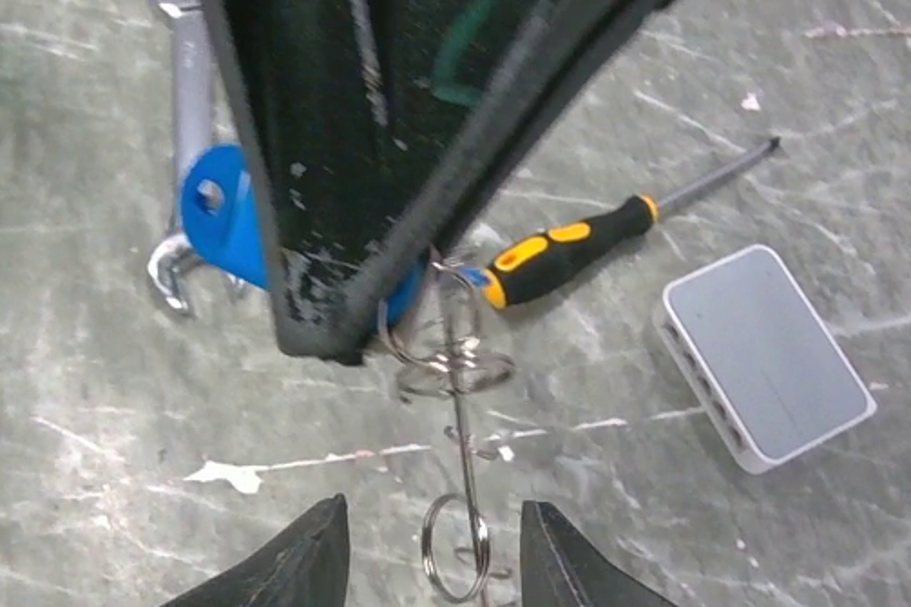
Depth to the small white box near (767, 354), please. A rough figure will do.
I'd say 39 cm.
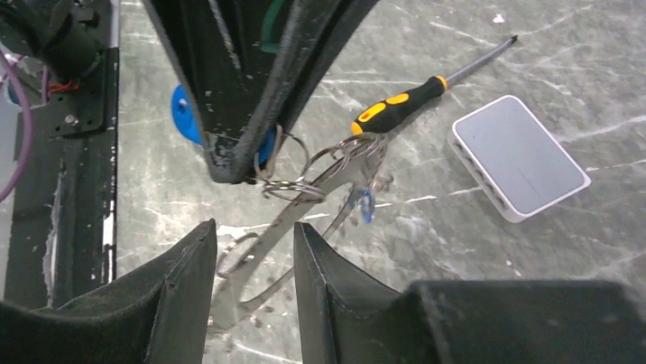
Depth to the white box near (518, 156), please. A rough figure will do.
I'd say 34 cm.
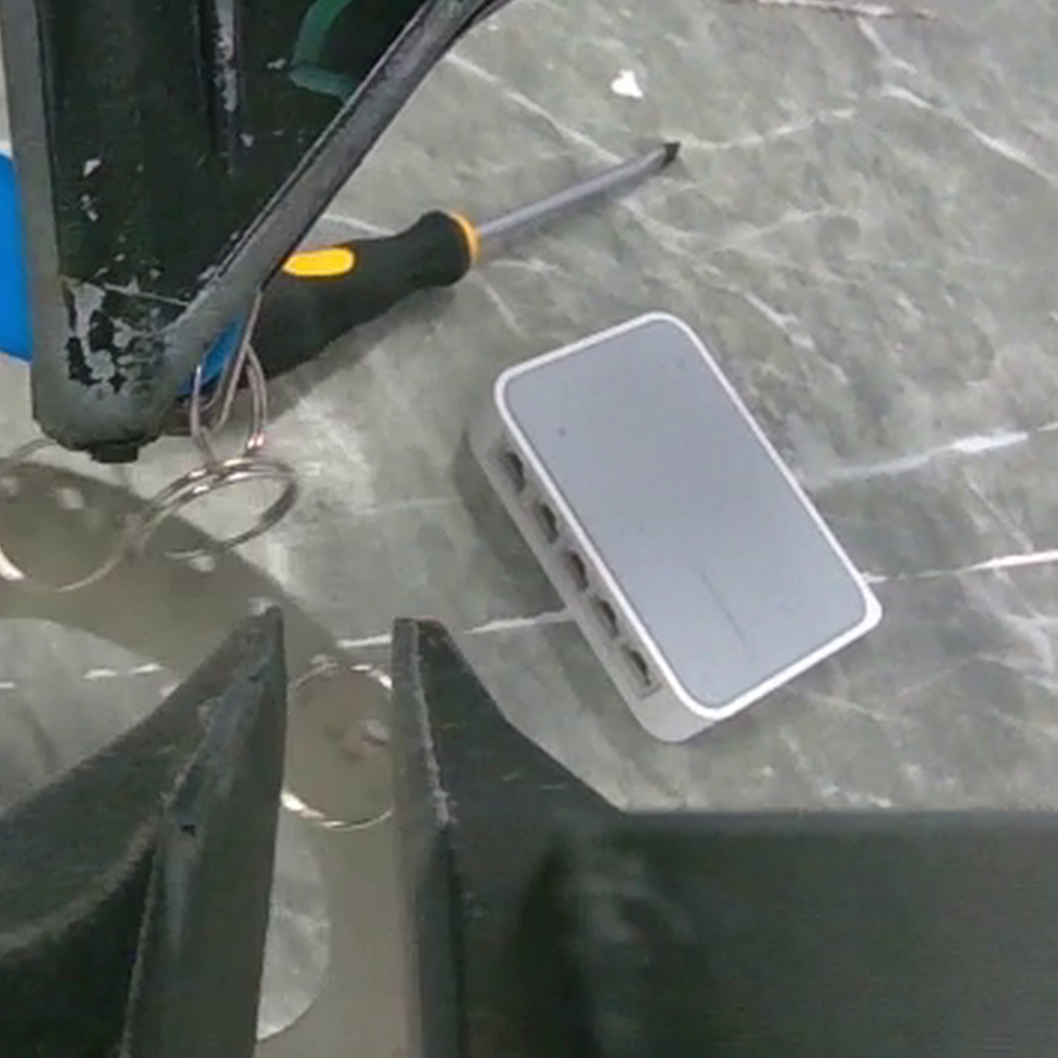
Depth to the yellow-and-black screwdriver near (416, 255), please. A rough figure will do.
I'd say 35 cm.
